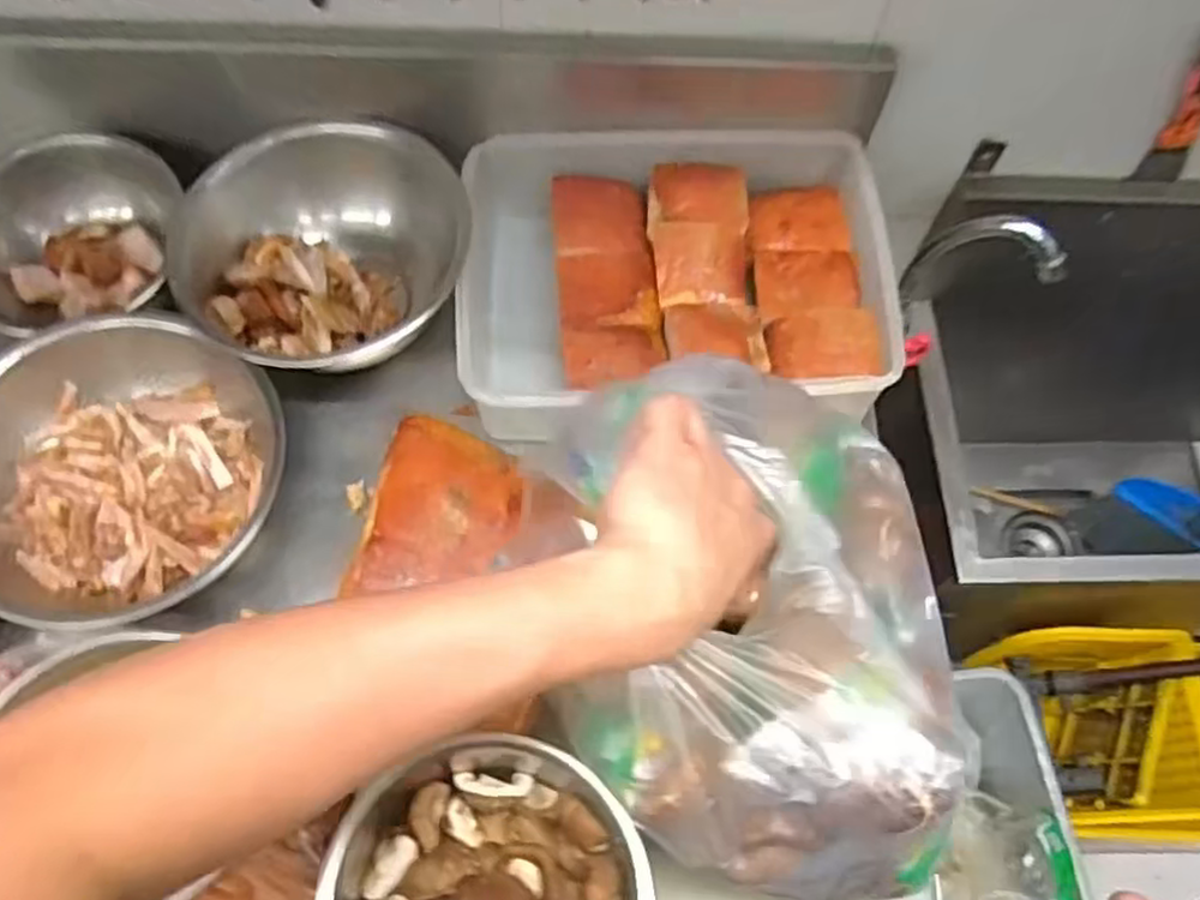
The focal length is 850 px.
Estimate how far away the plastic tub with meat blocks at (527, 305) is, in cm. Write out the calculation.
Edges: (455, 291), (898, 291)
Real span ≈ 37.6 cm
Span in pixels = 898 - 455 = 443 px
Depth = focal length * real span / span in pixels = 850 * 37.6 / 443 = 72.1 cm
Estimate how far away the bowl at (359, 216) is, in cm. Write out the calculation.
Edges: (166, 247), (468, 247)
Real span ≈ 24.9 cm
Span in pixels = 468 - 166 = 302 px
Depth = focal length * real span / span in pixels = 850 * 24.9 / 302 = 70.1 cm
